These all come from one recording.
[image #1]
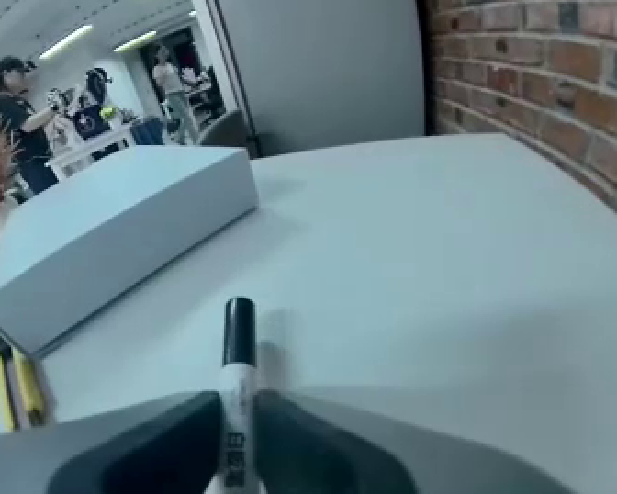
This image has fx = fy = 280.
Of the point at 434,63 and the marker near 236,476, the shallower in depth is the marker near 236,476.
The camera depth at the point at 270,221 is 0.256 m.
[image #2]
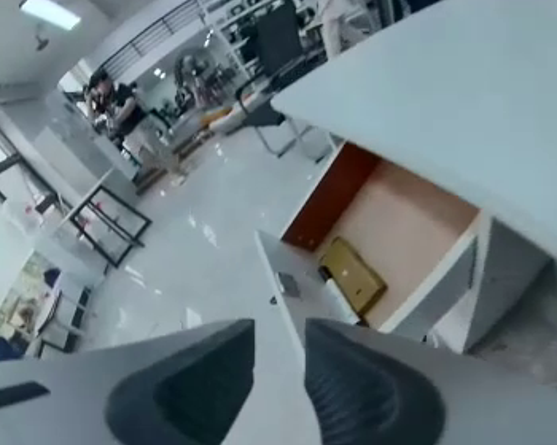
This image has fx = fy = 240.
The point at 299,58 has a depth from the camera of 1.266 m.
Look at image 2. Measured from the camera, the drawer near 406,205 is 0.399 m away.
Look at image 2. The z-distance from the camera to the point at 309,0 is 3.269 m.
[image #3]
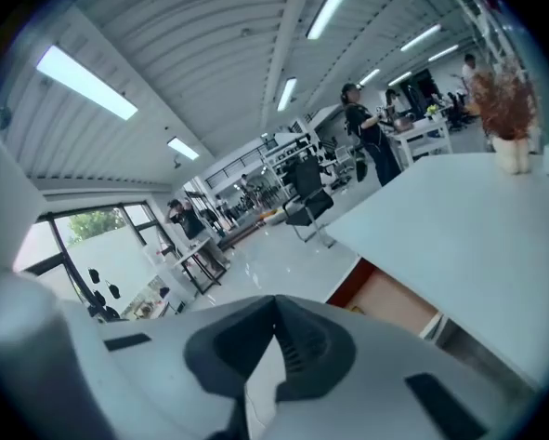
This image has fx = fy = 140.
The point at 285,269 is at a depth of 1.706 m.
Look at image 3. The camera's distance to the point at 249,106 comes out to 2.901 m.
